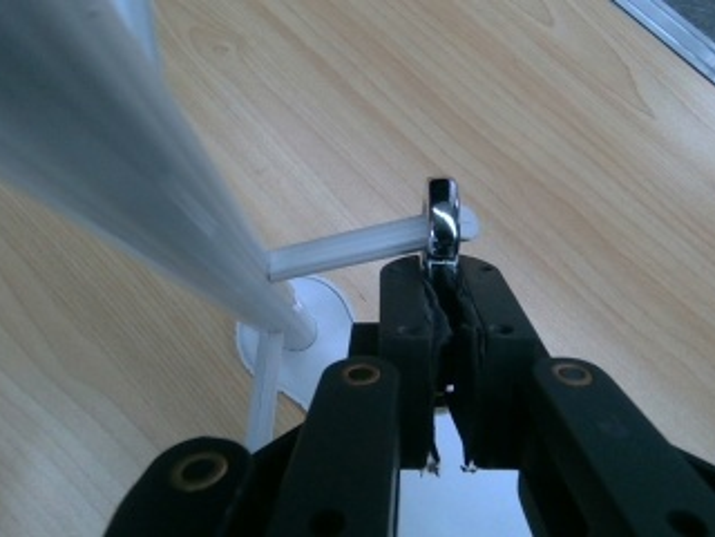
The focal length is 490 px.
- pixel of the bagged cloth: No bagged cloth in view
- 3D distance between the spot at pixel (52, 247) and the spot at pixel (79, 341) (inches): 2.1
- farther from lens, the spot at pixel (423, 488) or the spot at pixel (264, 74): spot at pixel (264, 74)
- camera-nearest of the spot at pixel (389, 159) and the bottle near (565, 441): Not in frame
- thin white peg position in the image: (342, 247)
